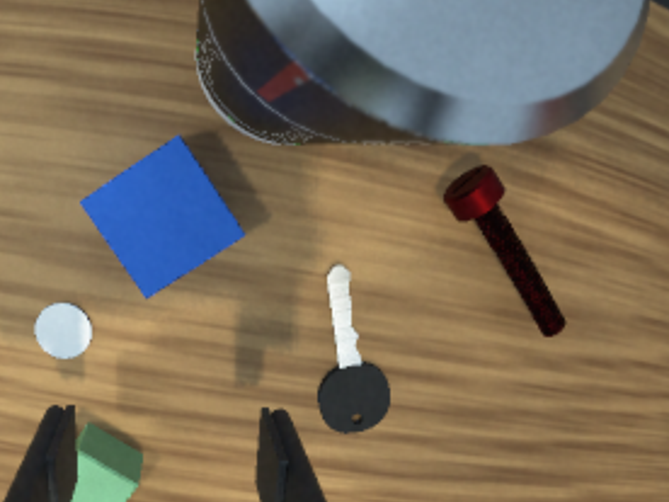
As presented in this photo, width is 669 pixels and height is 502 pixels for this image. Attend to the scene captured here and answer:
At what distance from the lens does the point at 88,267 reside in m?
0.181

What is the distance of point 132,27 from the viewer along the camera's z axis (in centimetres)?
17.3

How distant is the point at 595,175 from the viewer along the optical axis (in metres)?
0.216

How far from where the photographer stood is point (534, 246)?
0.703 ft

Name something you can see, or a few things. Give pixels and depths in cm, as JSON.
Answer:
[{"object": "key", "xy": [350, 374], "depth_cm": 20.3}, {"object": "cube", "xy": [103, 476], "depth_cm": 17.1}, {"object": "bolt", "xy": [481, 204], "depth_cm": 18.7}, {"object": "coin", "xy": [64, 331], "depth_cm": 18.0}]

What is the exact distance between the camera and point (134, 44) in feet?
0.571

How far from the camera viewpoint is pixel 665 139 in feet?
0.726
